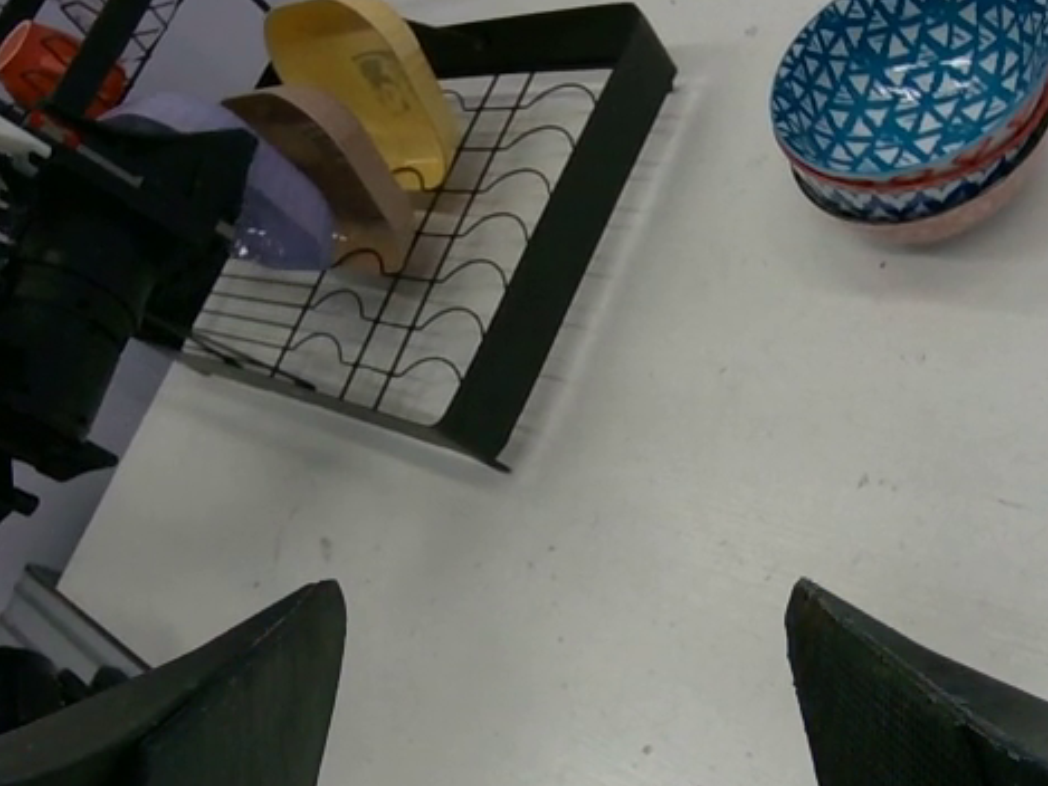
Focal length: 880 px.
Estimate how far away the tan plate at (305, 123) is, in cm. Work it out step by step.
Real size ≈ 13.5 cm
Edge pixels: (273, 88), (402, 263)
Size in pixels = √((402 - 273)² + (263 - 88)²) = 217 px
Depth = focal length · real size / size in pixels = 880 · 13.5 / 217 = 54.7 cm
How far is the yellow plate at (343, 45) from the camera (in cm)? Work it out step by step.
Real size ≈ 14.5 cm
Edge pixels: (292, 5), (454, 148)
Size in pixels = √((454 - 292)² + (148 - 5)²) = 216 px
Depth = focal length · real size / size in pixels = 880 · 14.5 / 216 = 59.1 cm
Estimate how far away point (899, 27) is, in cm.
40.7
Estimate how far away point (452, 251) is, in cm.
60.8
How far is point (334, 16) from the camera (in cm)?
58.7
